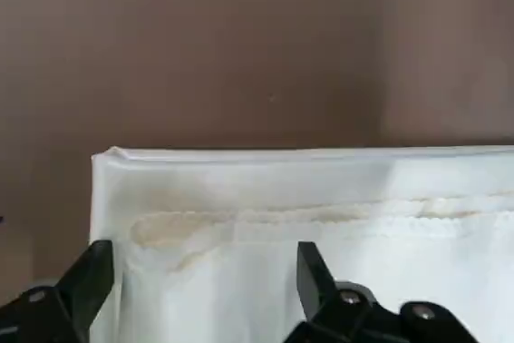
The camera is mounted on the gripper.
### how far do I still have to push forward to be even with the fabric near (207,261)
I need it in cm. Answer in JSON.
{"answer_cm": 0.7}

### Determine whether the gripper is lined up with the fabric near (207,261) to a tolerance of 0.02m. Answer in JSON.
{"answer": true}

